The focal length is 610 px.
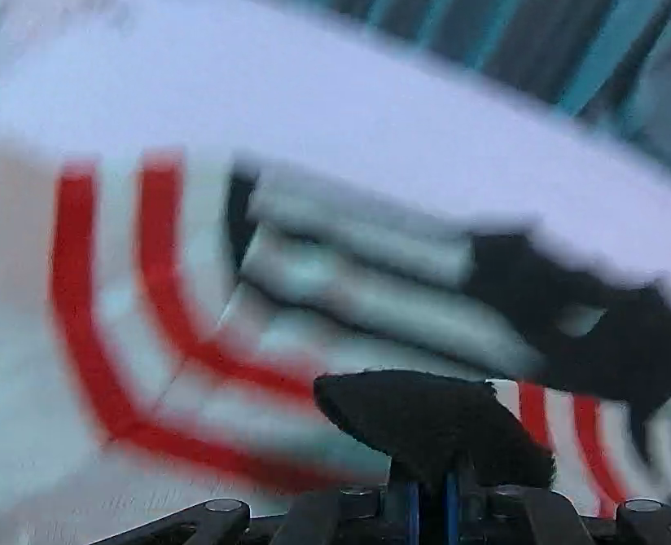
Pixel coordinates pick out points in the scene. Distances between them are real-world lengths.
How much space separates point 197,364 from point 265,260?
0.061 m

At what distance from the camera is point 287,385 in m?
0.216

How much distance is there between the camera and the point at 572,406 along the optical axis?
24.8cm

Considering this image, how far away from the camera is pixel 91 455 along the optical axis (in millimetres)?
175

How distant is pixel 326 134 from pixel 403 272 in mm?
110

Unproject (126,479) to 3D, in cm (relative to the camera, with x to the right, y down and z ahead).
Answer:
(-6.6, 6.2, 17.4)

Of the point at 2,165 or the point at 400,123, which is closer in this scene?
the point at 2,165

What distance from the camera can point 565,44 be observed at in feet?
4.235

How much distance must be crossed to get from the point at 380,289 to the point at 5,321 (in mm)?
155

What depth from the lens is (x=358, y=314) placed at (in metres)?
0.250

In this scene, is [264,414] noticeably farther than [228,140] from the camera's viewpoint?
No

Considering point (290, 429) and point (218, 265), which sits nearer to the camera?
point (290, 429)

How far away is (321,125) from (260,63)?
0.245 feet

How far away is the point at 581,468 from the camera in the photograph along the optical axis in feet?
0.735

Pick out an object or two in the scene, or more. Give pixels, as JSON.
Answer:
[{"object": "black cuff", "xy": [431, 416]}]

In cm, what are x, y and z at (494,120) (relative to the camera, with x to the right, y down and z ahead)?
(11.4, -11.2, 42.7)

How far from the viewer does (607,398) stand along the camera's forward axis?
25.7cm

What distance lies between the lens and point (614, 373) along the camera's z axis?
0.269 meters
